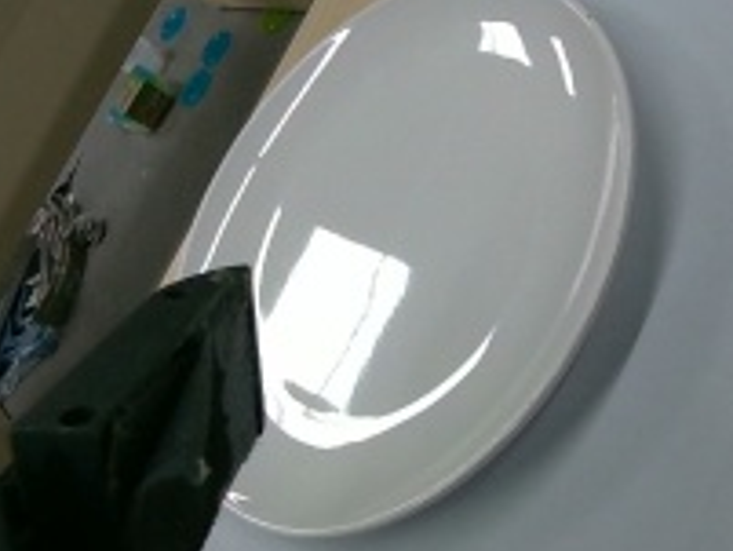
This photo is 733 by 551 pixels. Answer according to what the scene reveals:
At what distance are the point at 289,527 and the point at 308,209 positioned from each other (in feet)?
0.423

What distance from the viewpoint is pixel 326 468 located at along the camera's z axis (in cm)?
25.9

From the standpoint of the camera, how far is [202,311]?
0.091m

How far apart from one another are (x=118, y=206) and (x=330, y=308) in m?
1.838

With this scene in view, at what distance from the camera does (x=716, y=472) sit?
17.9 centimetres

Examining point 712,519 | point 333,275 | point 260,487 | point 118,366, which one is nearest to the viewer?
point 118,366

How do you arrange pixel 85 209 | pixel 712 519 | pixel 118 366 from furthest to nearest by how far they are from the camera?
pixel 85 209
pixel 712 519
pixel 118 366

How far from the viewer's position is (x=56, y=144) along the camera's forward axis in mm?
1457

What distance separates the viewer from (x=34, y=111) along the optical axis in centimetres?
142.2

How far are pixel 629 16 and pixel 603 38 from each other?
0.026 metres

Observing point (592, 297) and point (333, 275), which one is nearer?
point (592, 297)

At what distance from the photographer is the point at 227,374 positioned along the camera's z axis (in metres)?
0.094

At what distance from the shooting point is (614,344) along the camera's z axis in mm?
212

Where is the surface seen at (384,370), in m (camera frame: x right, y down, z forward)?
(0.007, 0.031, 0.264)

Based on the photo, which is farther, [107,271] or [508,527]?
[107,271]

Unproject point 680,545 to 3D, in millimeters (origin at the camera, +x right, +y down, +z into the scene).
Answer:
(74, 64, 179)

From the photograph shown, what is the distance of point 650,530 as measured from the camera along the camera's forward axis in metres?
0.185

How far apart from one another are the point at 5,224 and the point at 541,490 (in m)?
1.407

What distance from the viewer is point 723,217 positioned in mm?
202

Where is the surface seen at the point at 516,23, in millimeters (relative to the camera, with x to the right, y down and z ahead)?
(53, -90, 276)

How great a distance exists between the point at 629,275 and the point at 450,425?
0.067 meters

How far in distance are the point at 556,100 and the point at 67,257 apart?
2.012 metres
